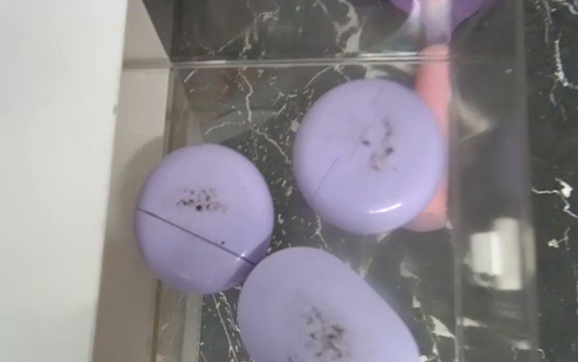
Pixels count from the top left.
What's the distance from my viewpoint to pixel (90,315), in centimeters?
10.9
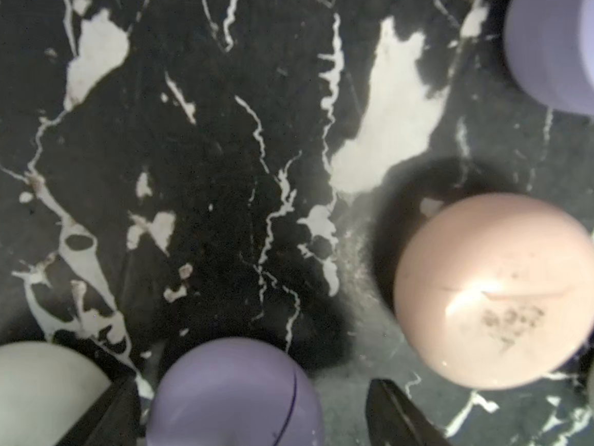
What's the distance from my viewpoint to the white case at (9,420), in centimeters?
8.0
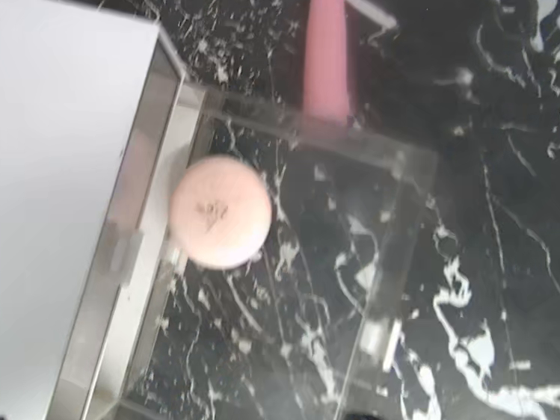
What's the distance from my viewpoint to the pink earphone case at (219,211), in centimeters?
23.5
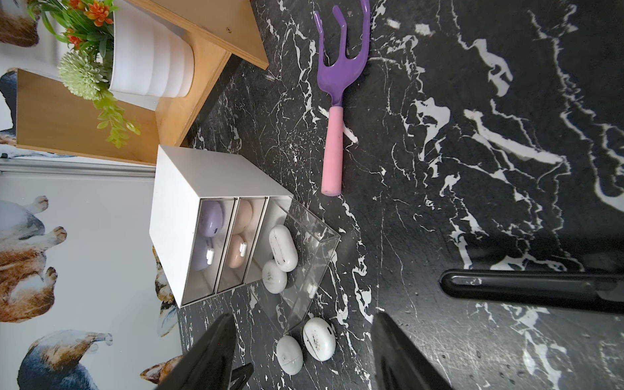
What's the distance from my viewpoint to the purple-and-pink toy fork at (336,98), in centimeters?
28.5
